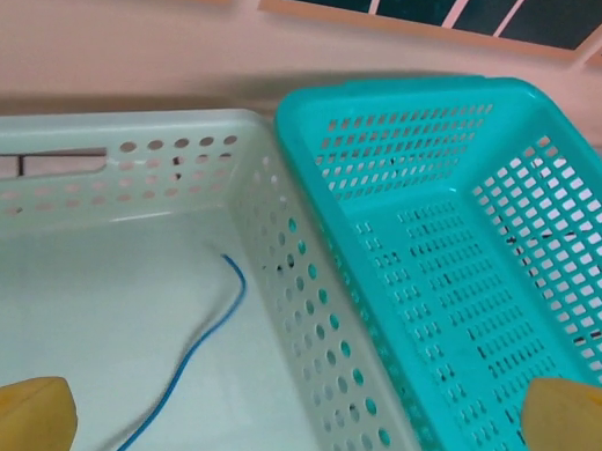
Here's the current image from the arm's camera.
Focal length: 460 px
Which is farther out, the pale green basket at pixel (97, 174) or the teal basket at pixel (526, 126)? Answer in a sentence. The teal basket is further.
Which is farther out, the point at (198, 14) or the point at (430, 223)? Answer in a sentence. The point at (430, 223) is further.
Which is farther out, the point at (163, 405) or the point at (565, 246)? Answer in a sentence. The point at (565, 246) is further.
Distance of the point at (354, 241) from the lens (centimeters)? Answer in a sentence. I'd estimate 22 cm.
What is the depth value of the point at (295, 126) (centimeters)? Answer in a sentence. Its depth is about 25 cm.
